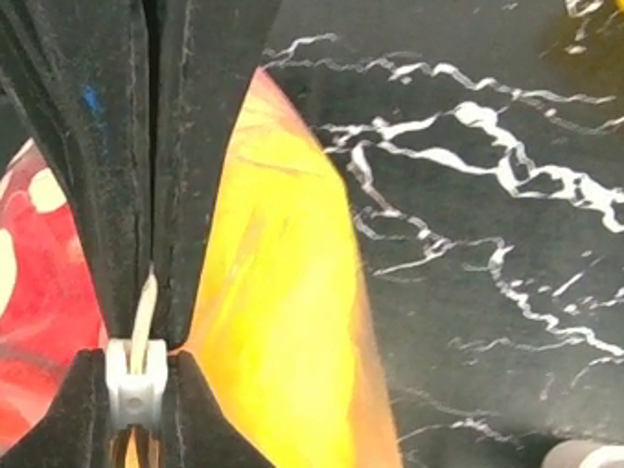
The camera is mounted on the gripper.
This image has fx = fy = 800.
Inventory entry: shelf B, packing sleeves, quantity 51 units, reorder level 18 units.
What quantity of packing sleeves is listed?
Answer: The listed quantity is 51 units.
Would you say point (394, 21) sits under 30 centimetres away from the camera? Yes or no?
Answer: no
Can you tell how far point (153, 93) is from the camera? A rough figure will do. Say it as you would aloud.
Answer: eleven centimetres
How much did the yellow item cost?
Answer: Can't tell from the photo.
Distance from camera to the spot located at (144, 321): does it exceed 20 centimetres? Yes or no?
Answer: no
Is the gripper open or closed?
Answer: The gripper looks closed or nearly closed.
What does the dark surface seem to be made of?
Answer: It looks like black marble with white veins.
